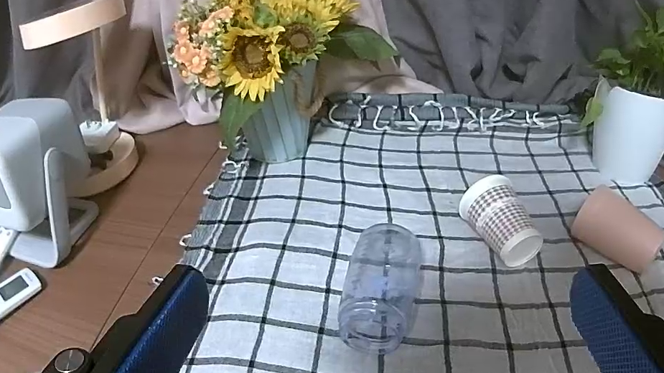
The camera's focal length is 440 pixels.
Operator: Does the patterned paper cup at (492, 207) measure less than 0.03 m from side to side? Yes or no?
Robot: no
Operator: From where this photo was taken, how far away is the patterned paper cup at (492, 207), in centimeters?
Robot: 48.1 cm
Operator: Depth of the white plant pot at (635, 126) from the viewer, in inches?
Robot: 22.0 in
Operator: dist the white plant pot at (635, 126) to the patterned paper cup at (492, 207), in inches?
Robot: 10.4 in
